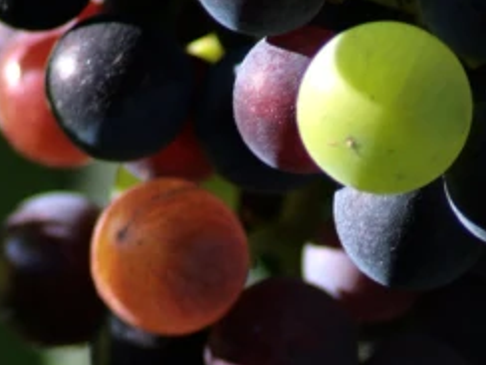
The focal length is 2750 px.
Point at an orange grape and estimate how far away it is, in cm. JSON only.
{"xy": [170, 258], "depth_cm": 23.6}
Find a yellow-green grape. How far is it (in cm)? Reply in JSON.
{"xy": [385, 108], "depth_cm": 20.9}
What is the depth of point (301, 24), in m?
0.22
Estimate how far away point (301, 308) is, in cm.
24.0
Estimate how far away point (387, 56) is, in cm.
21.2
